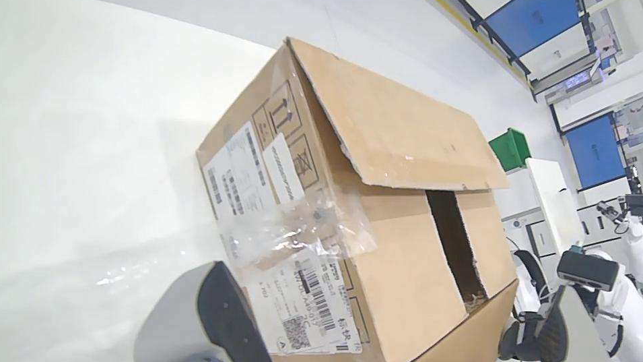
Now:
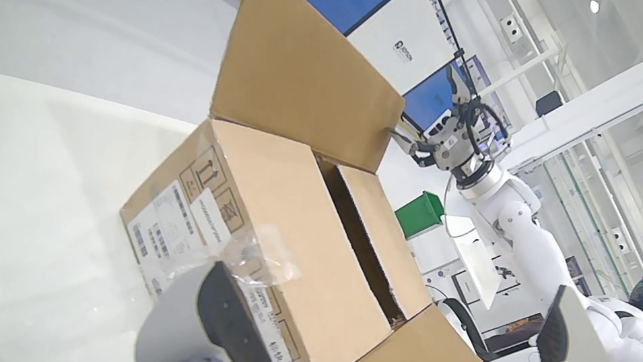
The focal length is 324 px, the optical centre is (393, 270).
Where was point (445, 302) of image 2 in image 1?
[516, 254]
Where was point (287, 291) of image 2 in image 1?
[360, 264]
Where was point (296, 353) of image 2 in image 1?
[366, 336]
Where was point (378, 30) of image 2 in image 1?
out of view
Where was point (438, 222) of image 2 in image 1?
[521, 165]
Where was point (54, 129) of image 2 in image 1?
[124, 61]
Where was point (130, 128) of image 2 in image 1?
[201, 58]
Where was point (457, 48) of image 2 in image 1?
out of view
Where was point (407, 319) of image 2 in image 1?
[489, 298]
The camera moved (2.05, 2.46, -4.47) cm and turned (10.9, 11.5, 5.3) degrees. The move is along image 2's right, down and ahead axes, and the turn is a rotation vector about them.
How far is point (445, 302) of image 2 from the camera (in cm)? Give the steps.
Same point in image 1: (516, 254)
Lens distortion: small
With the camera's turn undone = (516, 254) rotated by (-10.9, -11.5, -5.3) degrees = (447, 307)
Parallax in y = 307 - 302 = 5 px, too small to triangulate
Estimated depth ≈ 216.3 cm
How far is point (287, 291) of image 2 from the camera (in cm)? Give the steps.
Same point in image 1: (360, 264)
Lens distortion: small
With the camera's turn undone = (360, 264) rotated by (-10.9, -11.5, -5.3) degrees = (293, 334)
Parallax in y = 334 - 291 = 43 px
Pixels from centre = 334 - 270 = 64 px
Depth = (focal length * move down - pixels from centre * move ahead) / parallax = (324 * 2.46 - 64 * (-4.47)) / 43 = (797.04 - (-286.08)) / 43 = 1083.12 / 43 = 25.2 cm
